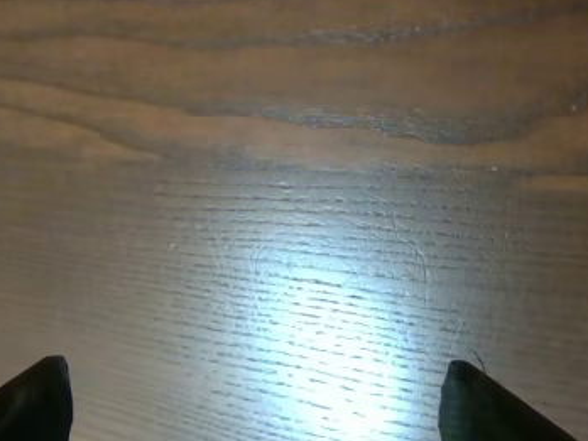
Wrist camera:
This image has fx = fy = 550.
[INFO] the surface at (38, 76) distance from viewpoint: 0.240 m
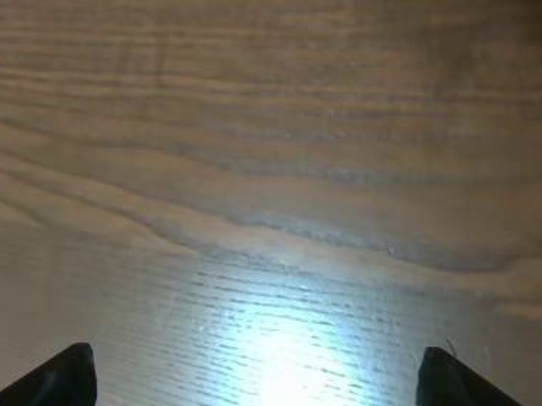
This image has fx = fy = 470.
[INFO] the surface at (244, 246) distance from viewpoint: 0.232 m
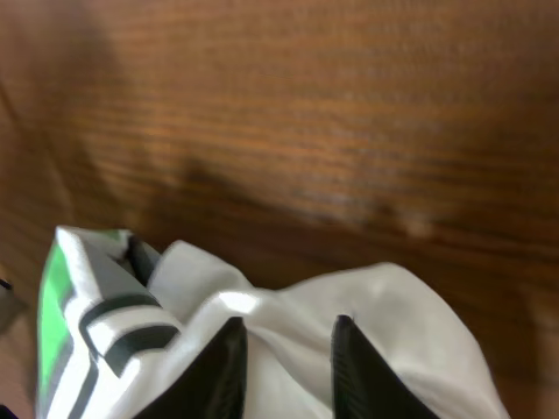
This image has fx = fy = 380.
[INFO] the surface at (197, 42) distance from viewpoint: 0.170 m
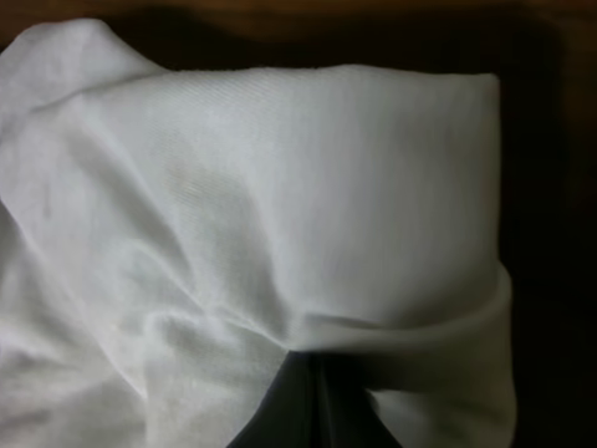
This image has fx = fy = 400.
[INFO] the surface at (263, 149) distance from viewpoint: 0.089 m
